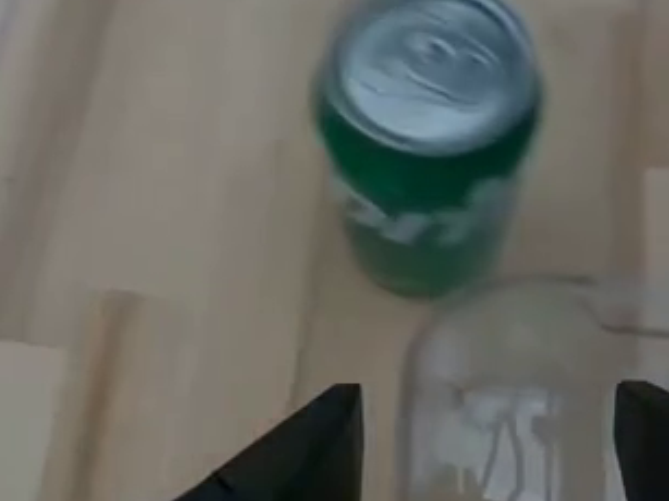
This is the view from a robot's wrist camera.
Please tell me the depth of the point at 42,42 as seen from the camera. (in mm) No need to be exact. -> 352
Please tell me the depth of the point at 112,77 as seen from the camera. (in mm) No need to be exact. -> 342
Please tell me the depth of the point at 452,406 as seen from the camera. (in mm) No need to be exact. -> 273
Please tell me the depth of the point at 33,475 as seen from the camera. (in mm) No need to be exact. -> 283
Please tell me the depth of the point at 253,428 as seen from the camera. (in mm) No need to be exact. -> 279
